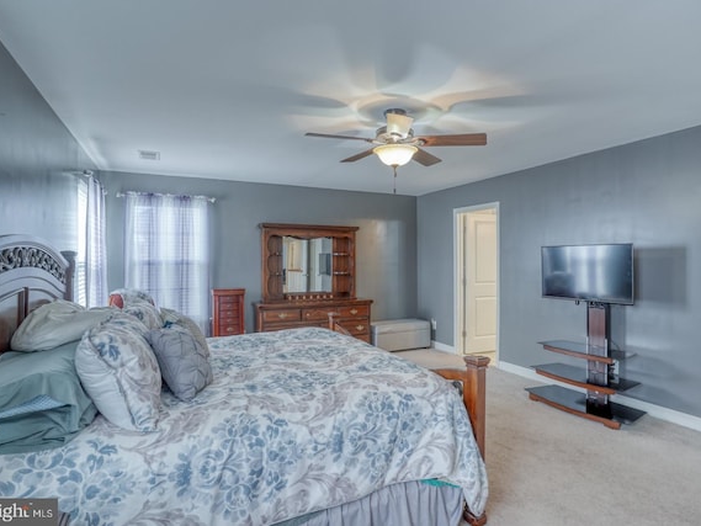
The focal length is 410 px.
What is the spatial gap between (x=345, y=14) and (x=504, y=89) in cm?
119

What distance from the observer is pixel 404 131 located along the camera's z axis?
279 cm

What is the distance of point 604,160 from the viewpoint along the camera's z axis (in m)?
3.82

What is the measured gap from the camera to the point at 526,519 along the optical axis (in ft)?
6.98

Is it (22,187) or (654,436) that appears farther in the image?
(654,436)

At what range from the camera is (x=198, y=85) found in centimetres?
249

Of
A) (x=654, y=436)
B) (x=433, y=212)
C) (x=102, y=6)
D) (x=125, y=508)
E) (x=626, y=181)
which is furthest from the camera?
(x=433, y=212)

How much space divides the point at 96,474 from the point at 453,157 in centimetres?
375

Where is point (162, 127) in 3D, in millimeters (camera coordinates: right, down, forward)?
(-1466, -1058, 3260)

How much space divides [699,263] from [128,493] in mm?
4014

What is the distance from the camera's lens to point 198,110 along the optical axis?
2888mm

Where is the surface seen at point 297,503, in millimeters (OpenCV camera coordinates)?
(-219, 1004, 1722)

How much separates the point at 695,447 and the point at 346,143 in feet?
11.7

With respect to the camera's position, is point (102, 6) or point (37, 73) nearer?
point (102, 6)

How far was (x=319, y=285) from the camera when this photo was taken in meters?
5.75

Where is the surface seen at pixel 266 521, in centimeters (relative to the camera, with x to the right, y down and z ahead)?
(-34, 104, 167)

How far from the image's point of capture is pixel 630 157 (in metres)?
3.61

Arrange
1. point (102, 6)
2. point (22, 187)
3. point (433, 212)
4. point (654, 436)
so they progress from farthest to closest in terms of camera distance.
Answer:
point (433, 212) → point (654, 436) → point (22, 187) → point (102, 6)

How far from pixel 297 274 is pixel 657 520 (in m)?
4.40

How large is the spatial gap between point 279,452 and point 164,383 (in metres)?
0.74

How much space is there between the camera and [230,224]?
211 inches

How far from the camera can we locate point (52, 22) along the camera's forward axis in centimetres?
186

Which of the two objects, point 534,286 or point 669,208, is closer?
point 669,208
